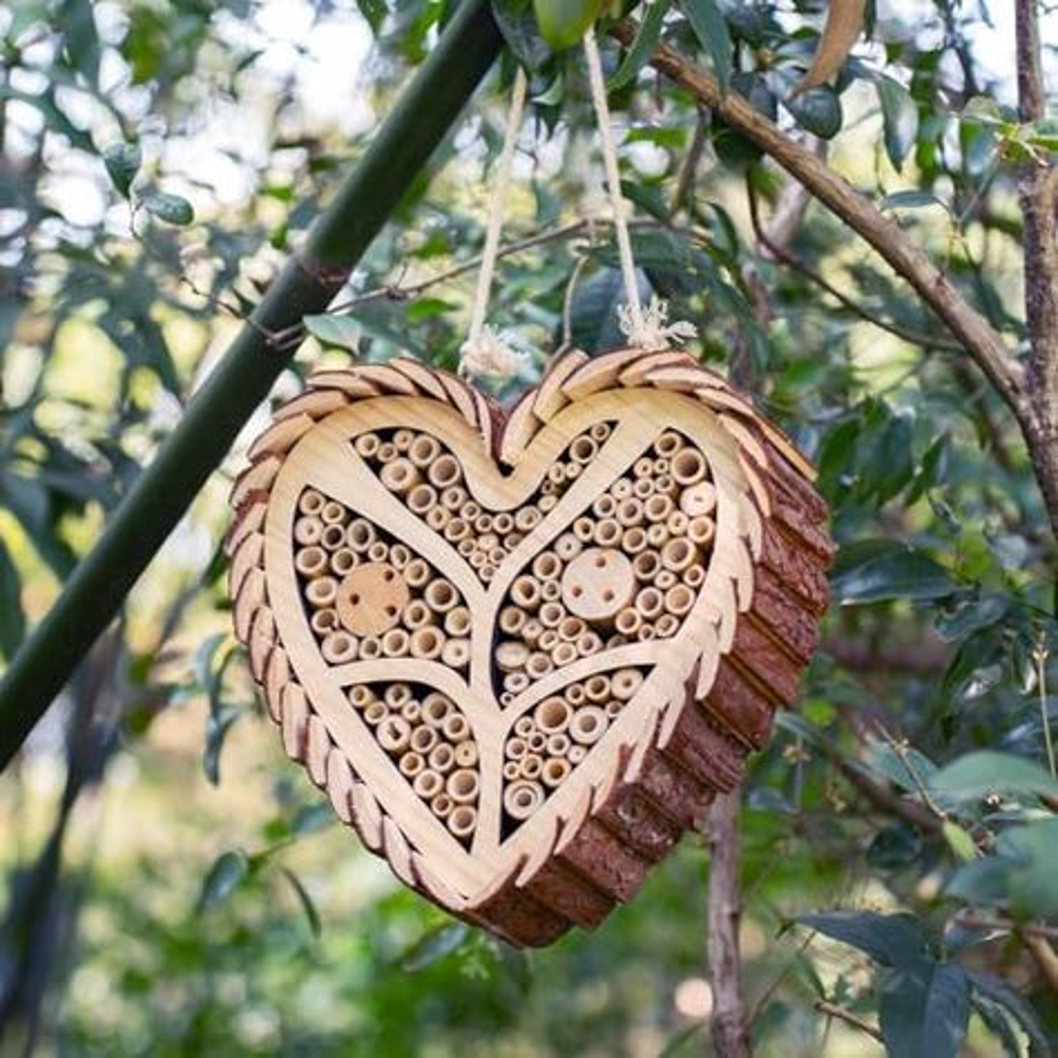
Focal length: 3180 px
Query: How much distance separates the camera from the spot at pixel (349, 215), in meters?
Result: 1.59
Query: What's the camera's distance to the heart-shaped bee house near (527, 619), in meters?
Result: 1.41
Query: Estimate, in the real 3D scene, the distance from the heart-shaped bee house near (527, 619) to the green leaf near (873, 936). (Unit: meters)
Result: 0.23
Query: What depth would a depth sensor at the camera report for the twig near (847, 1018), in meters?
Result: 1.57
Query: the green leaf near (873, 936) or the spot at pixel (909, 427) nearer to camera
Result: green leaf near (873, 936)
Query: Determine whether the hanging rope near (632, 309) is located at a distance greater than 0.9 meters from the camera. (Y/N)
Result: Y
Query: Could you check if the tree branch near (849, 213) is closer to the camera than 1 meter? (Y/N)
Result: N
